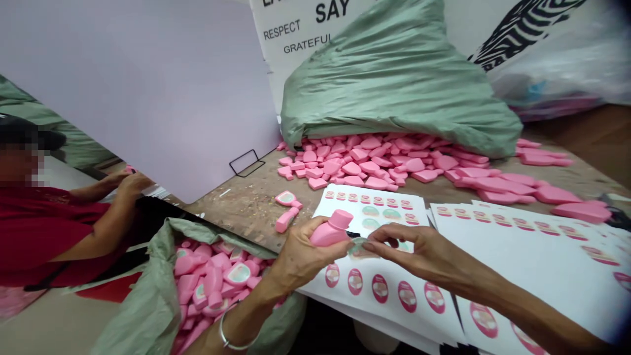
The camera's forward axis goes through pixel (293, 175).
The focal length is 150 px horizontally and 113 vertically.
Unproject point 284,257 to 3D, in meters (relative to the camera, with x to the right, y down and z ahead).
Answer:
(-0.011, 0.129, 0.183)

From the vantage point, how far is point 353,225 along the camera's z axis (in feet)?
1.229

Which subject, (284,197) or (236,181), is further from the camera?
(236,181)

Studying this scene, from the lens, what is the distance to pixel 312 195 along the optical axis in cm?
50.2

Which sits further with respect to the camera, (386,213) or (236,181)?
(236,181)

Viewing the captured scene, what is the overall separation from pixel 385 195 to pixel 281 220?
0.310m

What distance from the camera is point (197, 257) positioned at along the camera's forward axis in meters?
0.418

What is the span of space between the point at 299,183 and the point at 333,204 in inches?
6.77

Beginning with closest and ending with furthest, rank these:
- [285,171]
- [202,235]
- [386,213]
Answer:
[386,213], [202,235], [285,171]

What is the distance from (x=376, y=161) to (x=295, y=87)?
58.9cm

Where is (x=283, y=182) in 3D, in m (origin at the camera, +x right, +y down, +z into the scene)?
(-0.039, 0.031, 0.580)

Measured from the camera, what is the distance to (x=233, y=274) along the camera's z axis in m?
0.368

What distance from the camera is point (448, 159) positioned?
0.494 metres

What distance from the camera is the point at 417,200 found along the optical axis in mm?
416

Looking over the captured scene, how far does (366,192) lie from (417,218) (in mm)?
141

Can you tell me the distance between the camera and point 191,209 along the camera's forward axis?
1.728 feet

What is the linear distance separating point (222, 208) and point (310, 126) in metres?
0.490

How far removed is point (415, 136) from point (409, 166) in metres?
0.189

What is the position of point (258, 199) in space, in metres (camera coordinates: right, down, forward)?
(-0.119, 0.104, 0.519)

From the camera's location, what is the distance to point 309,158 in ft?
2.059

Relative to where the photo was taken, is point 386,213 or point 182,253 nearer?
point 386,213

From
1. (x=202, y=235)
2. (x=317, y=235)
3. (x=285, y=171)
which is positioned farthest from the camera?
(x=285, y=171)

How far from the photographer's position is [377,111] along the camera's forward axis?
569mm
